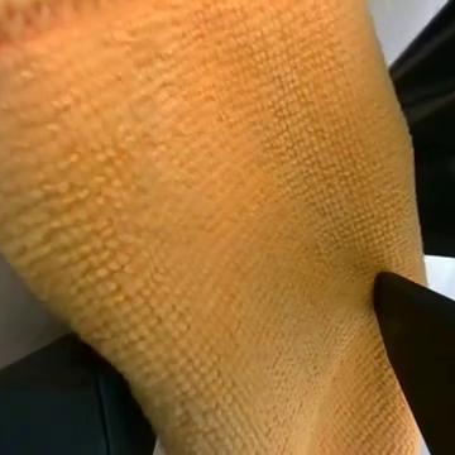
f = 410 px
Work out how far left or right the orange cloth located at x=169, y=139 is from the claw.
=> left by 0.022 m
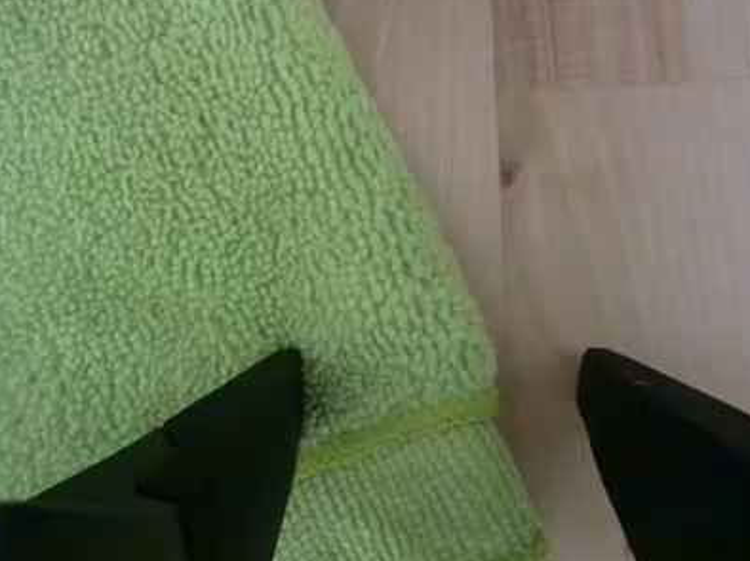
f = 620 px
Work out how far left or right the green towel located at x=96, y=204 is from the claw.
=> left by 0.062 m
